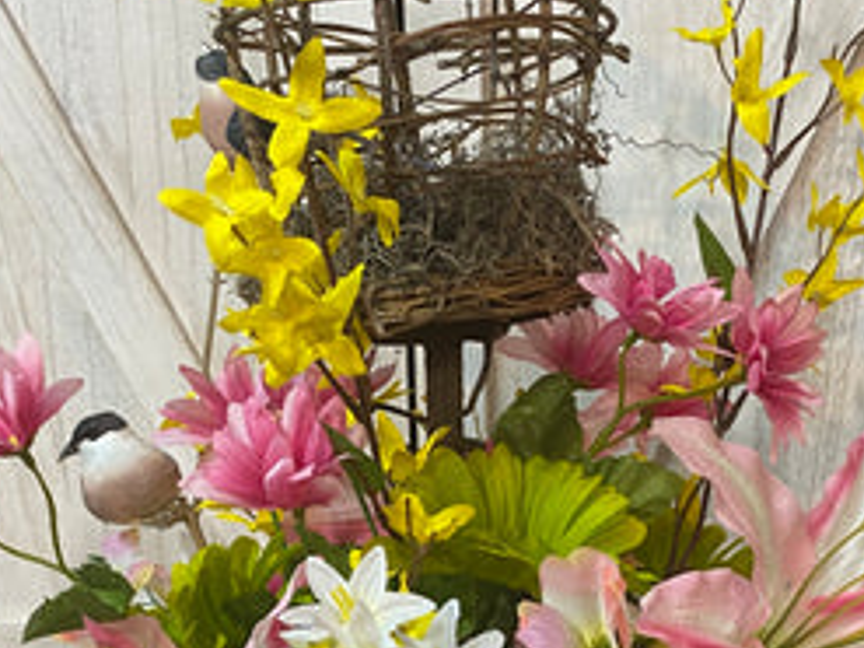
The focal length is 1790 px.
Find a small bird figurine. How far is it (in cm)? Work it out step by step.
Location: (124, 474)
Edge pixels: (78, 425), (166, 523)
Apparent span = sqrt((166 - 78)**2 + (523 - 425)**2) = 132 px
True span ~ 5.5 cm
Distance = focal length * true span / apparent span = 1790 * 5.5 / 132 = 74.6 cm
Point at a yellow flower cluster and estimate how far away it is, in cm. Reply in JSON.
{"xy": [288, 117], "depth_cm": 59.4}
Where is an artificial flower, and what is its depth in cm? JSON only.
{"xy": [823, 618], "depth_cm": 66.5}
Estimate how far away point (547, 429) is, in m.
0.76
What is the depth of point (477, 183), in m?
0.73
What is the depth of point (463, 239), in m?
0.73
